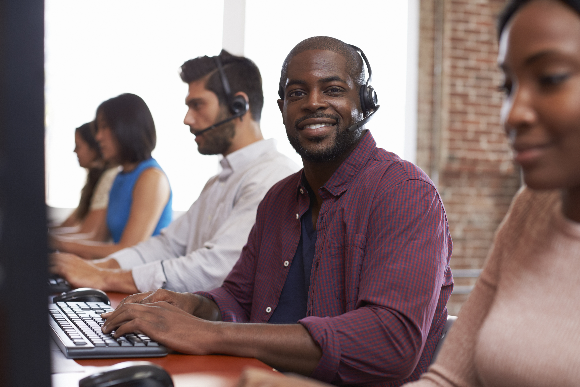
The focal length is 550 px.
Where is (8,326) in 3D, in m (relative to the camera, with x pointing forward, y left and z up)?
(0.39, 0.20, -0.09)

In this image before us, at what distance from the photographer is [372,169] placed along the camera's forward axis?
1.31m

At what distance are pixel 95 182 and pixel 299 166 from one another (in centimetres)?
158

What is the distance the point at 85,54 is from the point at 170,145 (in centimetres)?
84

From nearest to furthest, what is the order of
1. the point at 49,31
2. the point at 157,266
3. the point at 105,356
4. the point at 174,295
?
the point at 49,31, the point at 105,356, the point at 174,295, the point at 157,266

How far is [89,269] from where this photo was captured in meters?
1.86

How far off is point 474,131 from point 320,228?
3.10 metres

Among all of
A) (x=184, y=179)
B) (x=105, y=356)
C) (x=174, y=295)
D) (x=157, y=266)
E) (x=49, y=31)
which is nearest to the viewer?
(x=49, y=31)

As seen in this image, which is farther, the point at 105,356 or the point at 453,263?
the point at 453,263

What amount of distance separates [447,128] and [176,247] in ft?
8.01

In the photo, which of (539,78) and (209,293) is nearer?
(539,78)

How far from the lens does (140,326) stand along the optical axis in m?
1.02

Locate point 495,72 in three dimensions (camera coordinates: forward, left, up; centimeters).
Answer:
(414, -154, 90)

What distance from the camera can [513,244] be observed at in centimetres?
84

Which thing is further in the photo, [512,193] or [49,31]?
[512,193]

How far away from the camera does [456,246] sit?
4.09m

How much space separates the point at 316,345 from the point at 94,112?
127 inches

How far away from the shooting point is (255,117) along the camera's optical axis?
2.42 m

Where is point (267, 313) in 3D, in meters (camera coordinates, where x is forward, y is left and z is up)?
(1.38, 0.06, -0.30)

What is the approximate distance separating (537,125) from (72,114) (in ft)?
12.3

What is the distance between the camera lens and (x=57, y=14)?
12.3ft

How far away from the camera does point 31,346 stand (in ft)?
1.33

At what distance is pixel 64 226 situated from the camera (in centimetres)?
380
